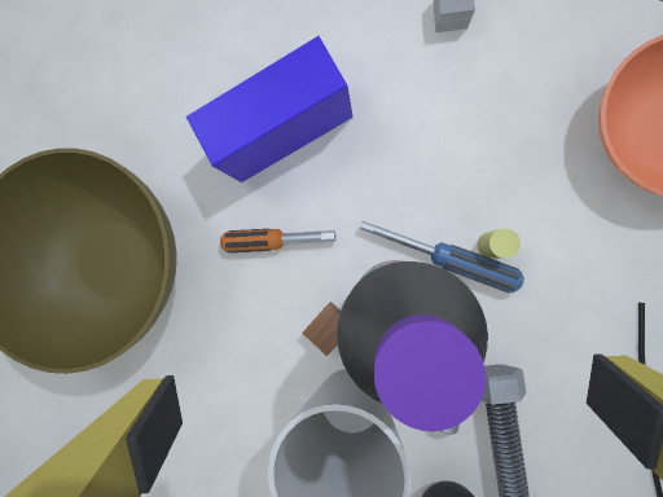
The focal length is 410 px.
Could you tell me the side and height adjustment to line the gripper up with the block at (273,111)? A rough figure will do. left: 0.05 m, up: 0.07 m
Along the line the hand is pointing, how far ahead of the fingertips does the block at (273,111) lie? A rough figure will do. approximately 0.19 m
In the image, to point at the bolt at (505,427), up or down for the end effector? down
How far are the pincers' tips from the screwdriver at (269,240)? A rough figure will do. approximately 0.21 m
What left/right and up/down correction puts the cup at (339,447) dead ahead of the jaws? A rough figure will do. left: 0.01 m, down: 0.15 m
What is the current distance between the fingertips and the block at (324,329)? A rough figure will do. approximately 0.20 m
